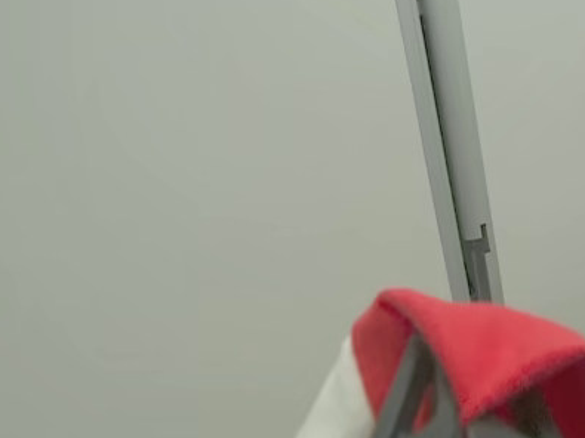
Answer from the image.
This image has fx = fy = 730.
**Question:** Estimate depth: pixel 221,287.
**Answer:** Along the camera's viewing axis, pixel 221,287 is 0.688 m out.

**Question:** Estimate depth: pixel 329,21.
**Answer:** Along the camera's viewing axis, pixel 329,21 is 0.719 m out.

**Question:** Estimate depth: pixel 402,178.
**Answer:** Along the camera's viewing axis, pixel 402,178 is 0.767 m out.

**Question:** Estimate depth: pixel 578,173.
**Answer:** Along the camera's viewing axis, pixel 578,173 is 0.876 m out.

**Question:** Estimate depth: pixel 227,2.
**Answer:** Along the camera's viewing axis, pixel 227,2 is 0.678 m out.

**Question:** Estimate depth: pixel 57,18.
**Answer:** Along the camera's viewing axis, pixel 57,18 is 0.622 m out.

**Question:** how far pixel 221,287 from pixel 57,18
**Answer:** The 3D distance between pixel 221,287 and pixel 57,18 comes to 0.249 m.

**Question:** Is pixel 126,156 nearer than 0.3 m to the camera or not?
**Answer:** no

